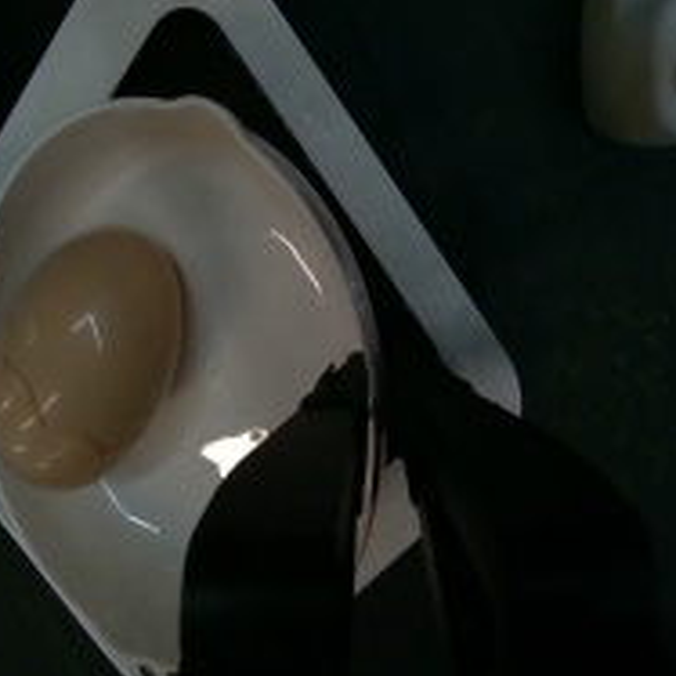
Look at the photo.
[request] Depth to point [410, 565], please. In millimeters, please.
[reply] 210 millimeters
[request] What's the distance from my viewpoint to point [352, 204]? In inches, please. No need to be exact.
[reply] 6 inches
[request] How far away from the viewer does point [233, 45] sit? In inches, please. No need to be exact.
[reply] 6 inches
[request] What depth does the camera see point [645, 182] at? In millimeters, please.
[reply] 168 millimeters
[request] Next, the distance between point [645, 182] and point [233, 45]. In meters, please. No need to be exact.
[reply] 0.12 meters
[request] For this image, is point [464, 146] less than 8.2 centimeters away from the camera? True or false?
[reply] false
